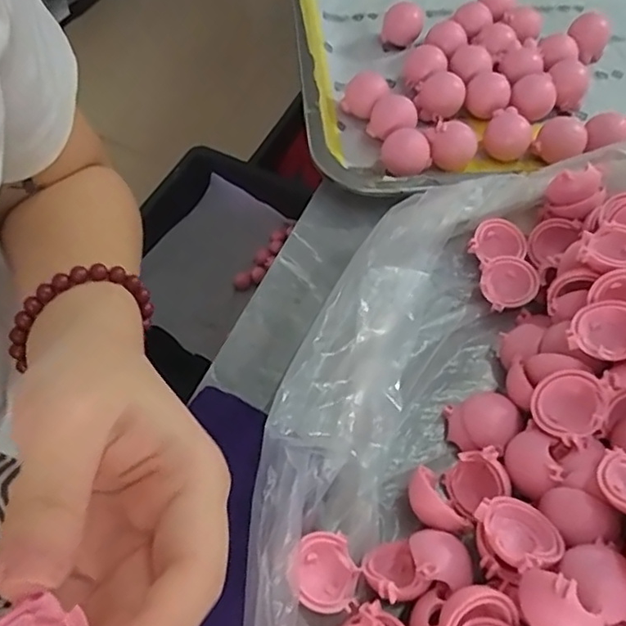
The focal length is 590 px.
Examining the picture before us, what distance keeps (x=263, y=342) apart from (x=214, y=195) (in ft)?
2.930

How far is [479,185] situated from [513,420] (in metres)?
0.138

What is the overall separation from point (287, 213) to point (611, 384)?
896mm

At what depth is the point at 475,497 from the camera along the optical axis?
0.862 ft

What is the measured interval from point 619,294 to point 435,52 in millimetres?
219

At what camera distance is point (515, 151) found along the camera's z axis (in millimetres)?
375

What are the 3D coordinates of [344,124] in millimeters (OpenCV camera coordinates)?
(22, -127, 395)

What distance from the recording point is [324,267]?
337 millimetres

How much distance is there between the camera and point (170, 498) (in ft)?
0.551

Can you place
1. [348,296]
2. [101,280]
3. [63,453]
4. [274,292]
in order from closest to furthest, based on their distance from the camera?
[63,453] → [101,280] → [348,296] → [274,292]

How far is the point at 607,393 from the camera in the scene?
245 millimetres

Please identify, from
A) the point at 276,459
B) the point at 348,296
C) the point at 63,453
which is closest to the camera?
the point at 63,453

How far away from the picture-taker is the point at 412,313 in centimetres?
30.8

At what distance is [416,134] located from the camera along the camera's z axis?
0.361m

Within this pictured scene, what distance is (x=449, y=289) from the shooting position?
0.328 metres

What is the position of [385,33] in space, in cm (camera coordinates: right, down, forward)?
(5.6, -21.5, 44.8)

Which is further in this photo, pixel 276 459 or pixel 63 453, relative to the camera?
pixel 276 459

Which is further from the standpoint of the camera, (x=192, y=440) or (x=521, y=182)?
(x=521, y=182)

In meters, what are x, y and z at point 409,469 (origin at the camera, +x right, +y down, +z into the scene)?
(0.045, 0.073, 0.276)

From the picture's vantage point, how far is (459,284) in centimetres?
33.1

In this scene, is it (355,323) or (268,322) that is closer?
(355,323)

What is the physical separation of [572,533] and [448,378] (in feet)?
0.306

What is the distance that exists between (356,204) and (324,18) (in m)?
0.192
